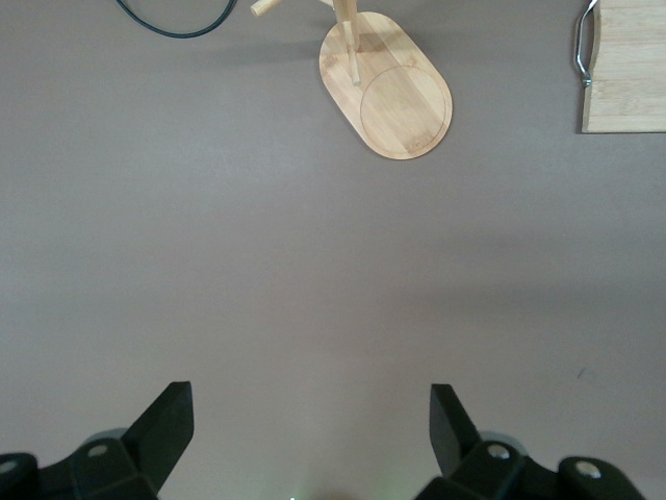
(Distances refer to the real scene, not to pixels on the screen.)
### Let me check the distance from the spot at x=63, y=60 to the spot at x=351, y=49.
About 44.5 cm

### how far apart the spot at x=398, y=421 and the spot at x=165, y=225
About 48.4 cm

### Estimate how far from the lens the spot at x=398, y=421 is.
About 65.0 cm

